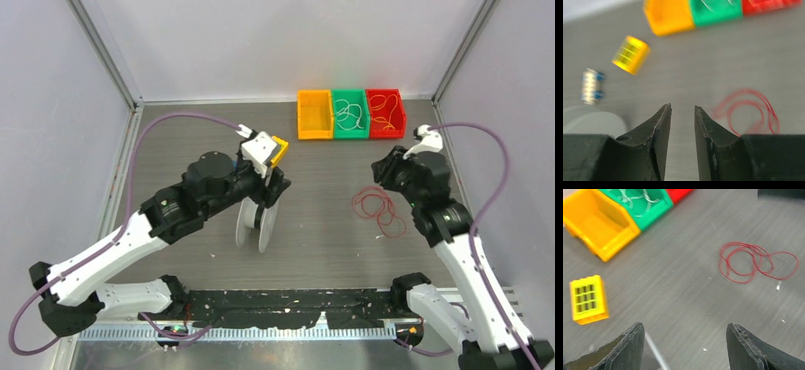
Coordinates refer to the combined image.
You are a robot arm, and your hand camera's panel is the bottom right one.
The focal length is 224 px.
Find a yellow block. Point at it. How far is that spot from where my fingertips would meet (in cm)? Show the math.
Where the fingertips would meet: pixel (688, 328), depth ≈ 14.9 cm
Yellow block: pixel (589, 299), depth ≈ 48.1 cm
Ahead = object depth - fingertip depth = 48.1 - 14.9 = 33.2 cm
Right of the fingertips ≈ -22.2 cm
Down from the fingertips ≈ -2.1 cm
Total distance = sqrt(ahead^2 + right^2 + down^2) = sqrt(33.2^2 + (-22.2)^2 + (-2.1)^2) = 40.0 cm
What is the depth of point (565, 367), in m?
0.078
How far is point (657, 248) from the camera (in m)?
0.575
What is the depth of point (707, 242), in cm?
58.2
